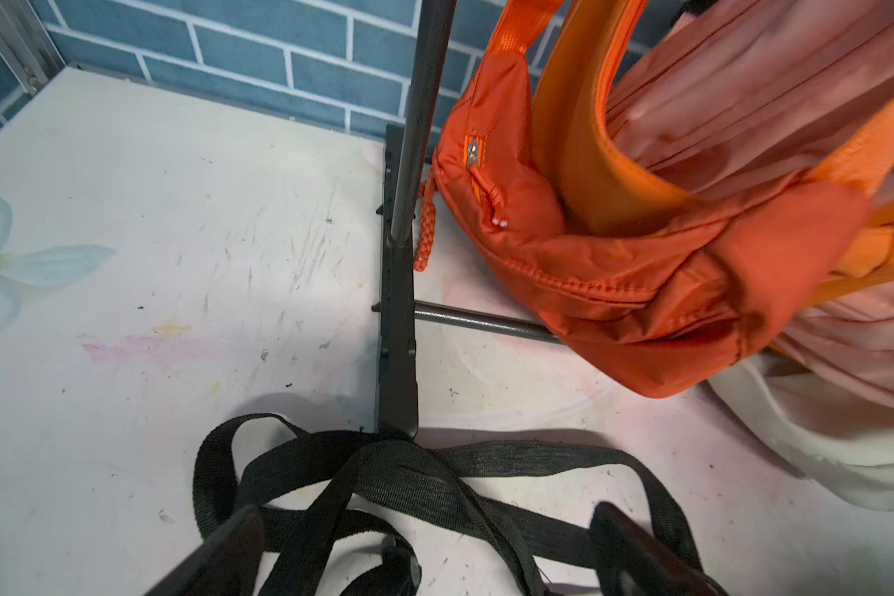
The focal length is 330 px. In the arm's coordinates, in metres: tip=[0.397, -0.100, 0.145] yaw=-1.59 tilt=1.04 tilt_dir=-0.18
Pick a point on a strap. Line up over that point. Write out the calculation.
Strap: at (405, 476)
Going straight down, the gripper lands at: (372, 523)
Offset right in the picture: about 0.019 m
Offset up in the picture: about 0.024 m
Picture right, in the arm's axes = (cos(yaw), sin(yaw)) = (cos(-1.59), sin(-1.59)) = (-0.019, -1.000)
Picture up, in the arm's axes = (-sin(yaw), cos(yaw)) = (1.000, -0.019)
Move = offset right * picture right + offset up * picture up = 0.019 * (-0.019, -1.000) + 0.024 * (1.000, -0.019) = (0.024, -0.019) m
New position = tip + move = (0.397, -0.100) + (0.024, -0.019) = (0.421, -0.119) m
Length of the move = sqrt(0.024^2 + (-0.019)^2) = 0.031 m
Lined up before moving (within 0.02 m)? 0.031 >= 0.02, so no
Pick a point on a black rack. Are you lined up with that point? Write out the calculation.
Black rack: at (392, 389)
Going straight down, the gripper lands at: (372, 523)
Offset right in the picture: about 0.005 m
Offset up in the picture: about 0.071 m
Picture right, in the arm's axes = (cos(yaw), sin(yaw)) = (cos(-1.59), sin(-1.59)) = (-0.019, -1.000)
Picture up, in the arm's axes = (-sin(yaw), cos(yaw)) = (1.000, -0.019)
Move = offset right * picture right + offset up * picture up = 0.005 * (-0.019, -1.000) + 0.071 * (1.000, -0.019) = (0.071, -0.006) m
New position = tip + move = (0.397, -0.100) + (0.071, -0.006) = (0.468, -0.106) m
Length of the move = sqrt(0.071^2 + (-0.006)^2) = 0.071 m
Lined up (within 0.02 m)? 0.071 >= 0.02, so no
